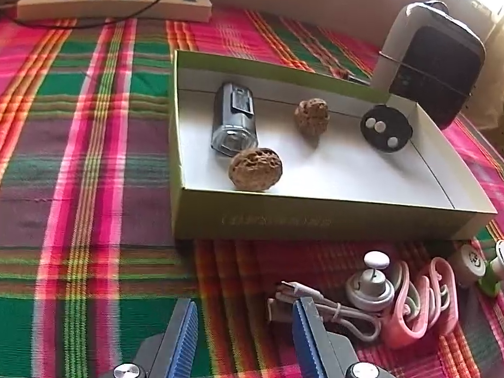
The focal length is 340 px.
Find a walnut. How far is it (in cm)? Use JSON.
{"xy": [254, 169], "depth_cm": 17.7}
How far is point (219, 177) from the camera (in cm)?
19.6
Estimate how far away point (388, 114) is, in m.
0.262
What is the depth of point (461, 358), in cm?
16.0
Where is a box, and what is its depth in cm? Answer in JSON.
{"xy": [339, 189], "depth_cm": 22.2}
